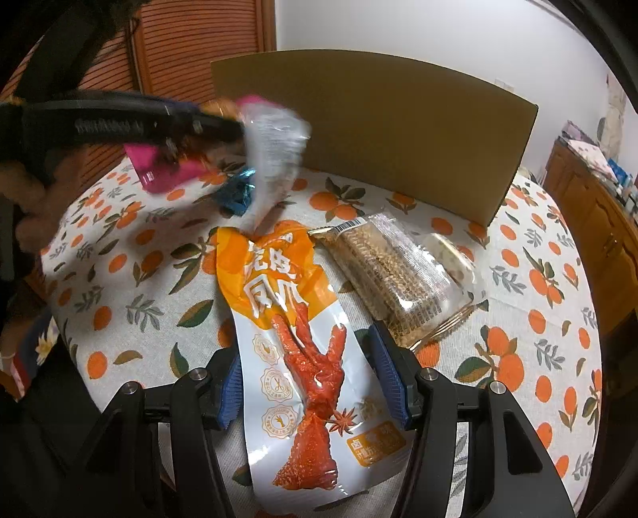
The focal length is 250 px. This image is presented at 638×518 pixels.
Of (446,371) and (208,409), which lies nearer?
(208,409)

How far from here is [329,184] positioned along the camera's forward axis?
0.217m

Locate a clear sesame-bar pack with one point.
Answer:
(398, 274)

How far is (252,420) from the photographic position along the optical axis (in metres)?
0.086

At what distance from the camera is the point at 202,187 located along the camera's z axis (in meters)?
0.221

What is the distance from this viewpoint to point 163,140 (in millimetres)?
93

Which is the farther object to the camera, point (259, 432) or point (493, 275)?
point (493, 275)

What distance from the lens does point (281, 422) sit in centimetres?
8.6

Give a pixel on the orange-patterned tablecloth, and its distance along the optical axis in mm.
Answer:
(132,279), 148 mm

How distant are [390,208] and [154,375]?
0.206m

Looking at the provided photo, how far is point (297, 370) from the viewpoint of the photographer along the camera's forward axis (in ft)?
0.321

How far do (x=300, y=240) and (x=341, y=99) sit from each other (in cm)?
12.2

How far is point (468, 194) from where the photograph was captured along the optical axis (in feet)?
0.559

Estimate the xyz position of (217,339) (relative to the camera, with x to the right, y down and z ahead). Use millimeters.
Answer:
(-52, 41, 123)

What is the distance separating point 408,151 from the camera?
17.2 cm

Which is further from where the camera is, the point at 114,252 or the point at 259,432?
the point at 114,252

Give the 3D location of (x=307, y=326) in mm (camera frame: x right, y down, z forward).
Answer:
(-2, 29, 113)

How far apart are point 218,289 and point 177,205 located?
11.7 cm

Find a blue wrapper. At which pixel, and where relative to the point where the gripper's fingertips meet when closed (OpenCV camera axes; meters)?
(237, 193), offset (-0.064, -0.095, 0.063)

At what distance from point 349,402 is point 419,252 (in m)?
0.089
